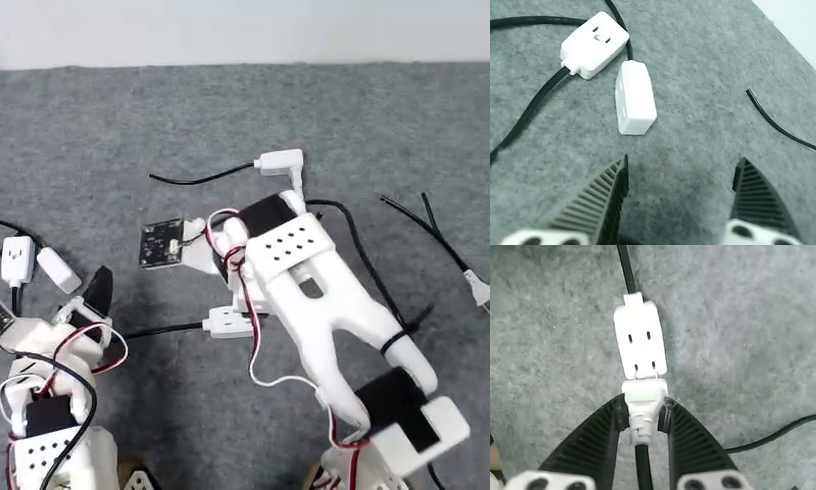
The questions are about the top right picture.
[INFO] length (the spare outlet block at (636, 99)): 5.6 centimeters.
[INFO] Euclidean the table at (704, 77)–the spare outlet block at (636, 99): 11.6 centimeters.
